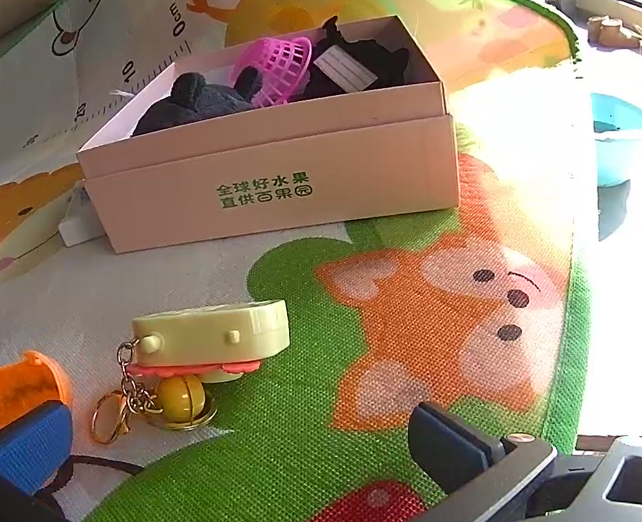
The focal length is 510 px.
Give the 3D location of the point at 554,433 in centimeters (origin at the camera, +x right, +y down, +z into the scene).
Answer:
(7.8, 5.4, 15.0)

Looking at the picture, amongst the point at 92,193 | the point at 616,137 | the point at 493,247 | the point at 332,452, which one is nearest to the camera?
the point at 332,452

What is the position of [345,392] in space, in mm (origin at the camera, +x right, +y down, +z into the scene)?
(10, 47, 184)

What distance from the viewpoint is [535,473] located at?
0.261ft

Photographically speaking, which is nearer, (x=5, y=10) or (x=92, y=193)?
(x=92, y=193)

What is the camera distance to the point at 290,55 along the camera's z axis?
35.7 cm

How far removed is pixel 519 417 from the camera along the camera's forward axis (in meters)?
0.160

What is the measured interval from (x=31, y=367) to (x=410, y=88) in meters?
0.208

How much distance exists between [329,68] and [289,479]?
0.310 metres

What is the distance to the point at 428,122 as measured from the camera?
0.240 m

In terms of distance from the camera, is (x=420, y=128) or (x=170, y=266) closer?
(x=420, y=128)

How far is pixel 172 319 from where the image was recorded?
170mm

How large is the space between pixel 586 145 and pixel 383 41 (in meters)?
0.184

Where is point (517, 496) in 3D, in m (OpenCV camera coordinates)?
(0.033, 0.037, 0.074)

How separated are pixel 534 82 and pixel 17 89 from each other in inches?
30.86

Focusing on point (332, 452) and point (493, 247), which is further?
point (493, 247)

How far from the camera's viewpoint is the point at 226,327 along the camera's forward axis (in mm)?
168

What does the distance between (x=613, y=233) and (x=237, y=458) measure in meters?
1.179

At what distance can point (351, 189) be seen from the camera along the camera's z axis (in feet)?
0.864

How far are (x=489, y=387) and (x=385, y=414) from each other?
1.52 inches

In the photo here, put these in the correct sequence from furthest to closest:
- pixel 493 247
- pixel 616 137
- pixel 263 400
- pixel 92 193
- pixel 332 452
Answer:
pixel 616 137 → pixel 92 193 → pixel 493 247 → pixel 263 400 → pixel 332 452

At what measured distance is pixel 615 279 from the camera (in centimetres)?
96.5

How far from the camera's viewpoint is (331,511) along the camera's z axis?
146 mm
